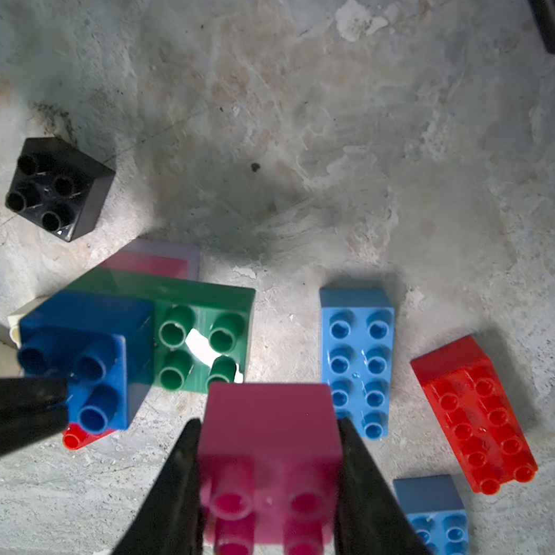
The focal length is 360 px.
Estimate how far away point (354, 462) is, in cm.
7.7
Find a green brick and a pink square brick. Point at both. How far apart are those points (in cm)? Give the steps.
Green brick: pixel (210, 308), depth ≈ 12.1 cm
Pink square brick: pixel (270, 446), depth ≈ 7.6 cm
Offset in the image plane ≈ 2.7 cm
Depth offset = 12.1 - 7.6 = 4.5 cm
Total distance = sqrt(offset in the image plane^2 + depth offset^2) = sqrt(2.7^2 + 4.5^2) = 5.2 cm
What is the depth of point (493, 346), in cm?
17.3
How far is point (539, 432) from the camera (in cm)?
18.3
